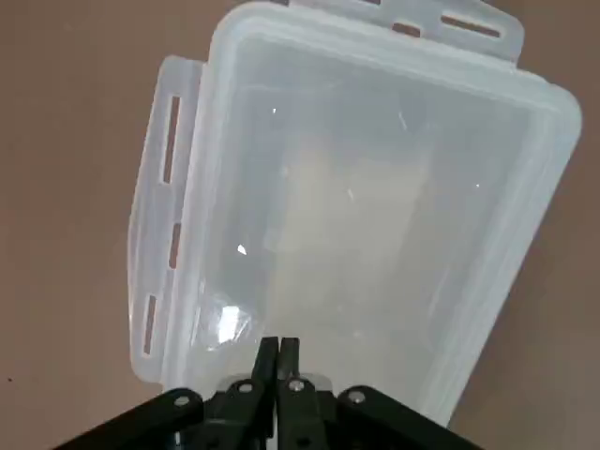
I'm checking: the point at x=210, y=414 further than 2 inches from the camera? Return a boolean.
true
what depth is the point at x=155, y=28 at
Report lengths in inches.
about 9.6 inches
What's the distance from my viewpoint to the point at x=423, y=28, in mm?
about 238 millimeters
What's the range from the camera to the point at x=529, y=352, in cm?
about 31.5 centimeters
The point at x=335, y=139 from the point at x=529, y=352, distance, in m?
about 0.256 meters
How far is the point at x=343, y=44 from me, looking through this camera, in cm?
about 17.5 centimeters
